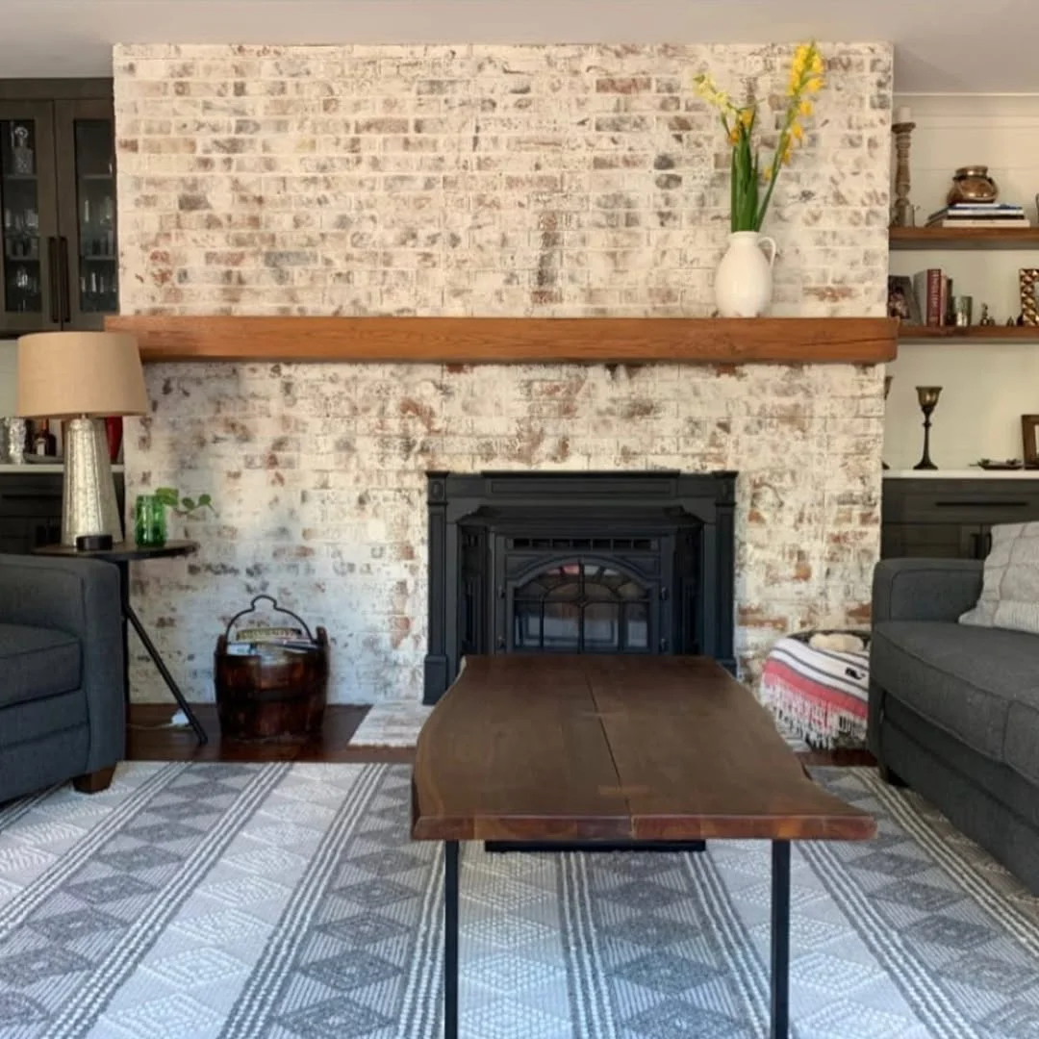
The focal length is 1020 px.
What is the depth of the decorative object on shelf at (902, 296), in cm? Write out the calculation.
Edge pixels: (904, 275), (904, 323)
Physical span ~ 20.7 cm
Span in pixels = 323 - 275 = 48 px
Depth = focal length * physical span / span in pixels = 1020 * 20.7 / 48 = 439.9 cm
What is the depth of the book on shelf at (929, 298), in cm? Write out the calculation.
Edge pixels: (931, 268), (931, 327)
Physical span ~ 25.2 cm
Span in pixels = 327 - 268 = 59 px
Depth = focal length * physical span / span in pixels = 1020 * 25.2 / 59 = 435.7 cm
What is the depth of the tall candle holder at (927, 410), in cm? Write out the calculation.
Edge pixels: (928, 386), (926, 470)
Physical span ~ 36.4 cm
Span in pixels = sqrt((928 - 926)**2 + (470 - 386)**2) = 84 px
Depth = focal length * physical span / span in pixels = 1020 * 36.4 / 84 = 442.0 cm
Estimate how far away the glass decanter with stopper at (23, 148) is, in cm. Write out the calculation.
Edge pixels: (21, 120), (23, 176)
Physical span ~ 22.6 cm
Span in pixels = sqrt((23 - 21)**2 + (176 - 120)**2) = 56 px
Depth = focal length * physical span / span in pixels = 1020 * 22.6 / 56 = 411.6 cm
